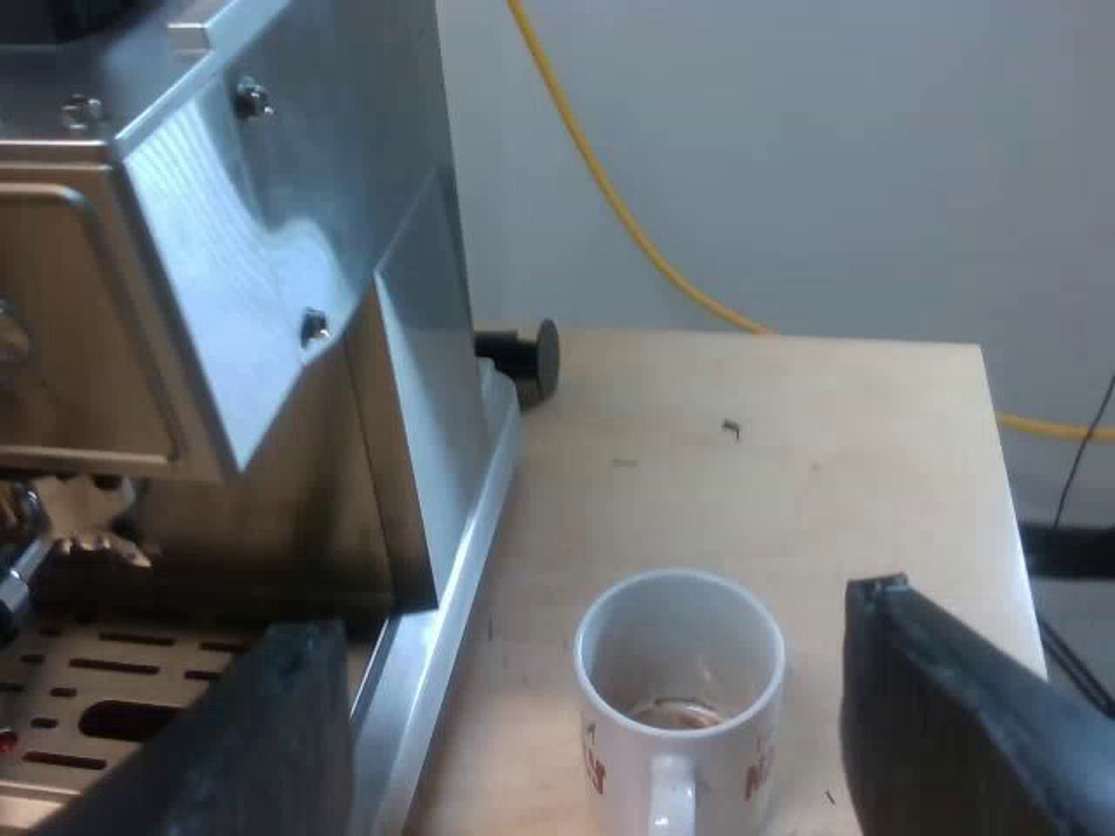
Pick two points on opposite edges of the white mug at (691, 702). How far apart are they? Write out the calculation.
Real size ≈ 7.5 cm
Endpoints: (581, 702), (779, 702)
Apparent size = 779 − 581 = 198 px
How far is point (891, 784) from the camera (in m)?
0.104
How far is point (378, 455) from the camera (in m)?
0.458
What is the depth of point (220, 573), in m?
0.511
